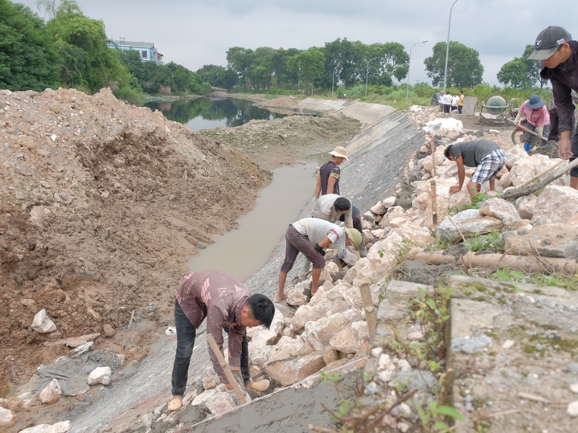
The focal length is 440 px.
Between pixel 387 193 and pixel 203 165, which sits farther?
pixel 203 165

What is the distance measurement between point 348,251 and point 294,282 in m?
0.93

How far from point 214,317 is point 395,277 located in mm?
1367

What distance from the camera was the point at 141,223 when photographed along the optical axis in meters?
8.94

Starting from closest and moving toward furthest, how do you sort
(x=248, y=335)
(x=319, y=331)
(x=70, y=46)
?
1. (x=319, y=331)
2. (x=248, y=335)
3. (x=70, y=46)

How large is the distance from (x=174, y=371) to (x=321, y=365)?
125 cm

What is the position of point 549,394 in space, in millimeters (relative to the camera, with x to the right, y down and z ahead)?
(944, 644, 1567)

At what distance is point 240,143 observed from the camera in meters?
20.6

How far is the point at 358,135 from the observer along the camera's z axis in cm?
2771

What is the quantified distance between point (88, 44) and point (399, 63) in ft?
190

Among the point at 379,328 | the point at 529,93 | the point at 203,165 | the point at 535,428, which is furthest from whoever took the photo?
the point at 529,93

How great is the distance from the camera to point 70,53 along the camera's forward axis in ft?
103

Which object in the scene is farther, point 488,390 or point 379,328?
point 379,328

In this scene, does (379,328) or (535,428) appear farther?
(379,328)

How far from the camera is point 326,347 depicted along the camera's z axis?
3.31 m

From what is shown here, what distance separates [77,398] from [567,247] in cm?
485

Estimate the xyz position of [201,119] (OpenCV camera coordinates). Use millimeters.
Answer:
(-8427, -9372, 42345)

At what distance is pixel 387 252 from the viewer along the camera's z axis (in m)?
4.05

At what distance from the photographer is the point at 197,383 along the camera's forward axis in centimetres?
368

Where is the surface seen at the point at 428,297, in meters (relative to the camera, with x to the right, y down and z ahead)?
(0.72, 0.42, 2.25)

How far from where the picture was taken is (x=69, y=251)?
275 inches

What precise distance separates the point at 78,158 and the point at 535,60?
8.82 m

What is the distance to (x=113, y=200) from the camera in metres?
9.41
